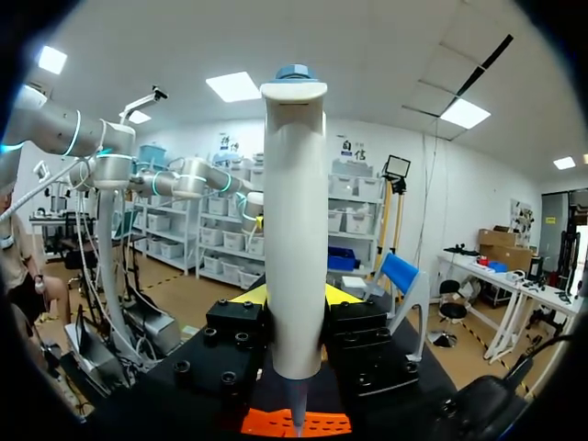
Estimate how far from the lens the surface at column 199, row 125 is. I need it in metres. Roughly is fine.

roughly 3.1 metres

Depth of the surface at column 435, row 203 from the viewer (metres)? Roughly is fine.

roughly 2.4 metres

What's the distance from my viewpoint to the surface at column 439, row 94 (metres)? Roughly is fine.

roughly 1.4 metres

Of the surface at column 376, row 183 and the surface at column 207, row 114, which lies nearer to the camera?

the surface at column 376, row 183

